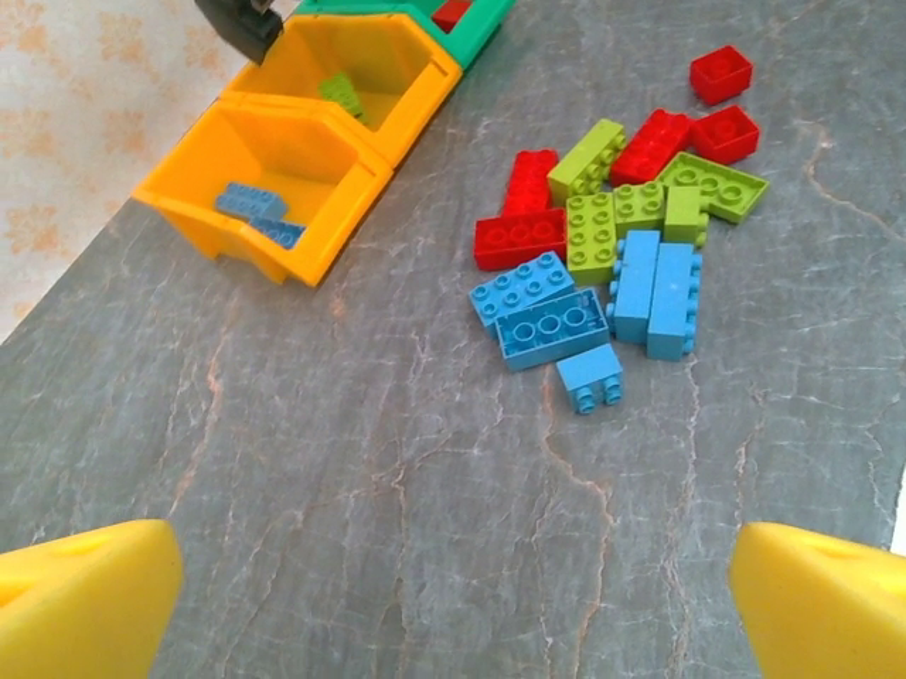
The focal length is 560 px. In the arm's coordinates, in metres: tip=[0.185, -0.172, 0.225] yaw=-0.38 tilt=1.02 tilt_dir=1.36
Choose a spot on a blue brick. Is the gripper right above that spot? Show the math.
Blue brick: at (677, 276)
Spot straight below the gripper: (577, 634)
Gap right in the image ≈ 0.082 m
Gap up in the image ≈ 0.180 m
Image right, in the arm's axes = (cos(yaw), sin(yaw)) = (cos(-0.38), sin(-0.38)) = (0.929, -0.371)
Image up, in the arm's axes = (-sin(yaw), cos(yaw)) = (0.371, 0.929)
Move = gap right × image right + gap up × image up = 0.082 × (0.929, -0.371) + 0.180 × (0.371, 0.929) = (0.143, 0.137) m
New position = tip + move = (0.185, -0.172) + (0.143, 0.137) = (0.328, -0.035) m
Distance to move = √(0.143² + 0.137²) = 0.198 m
Lined up (within 0.02 m)? 0.198 ≥ 0.02, so no
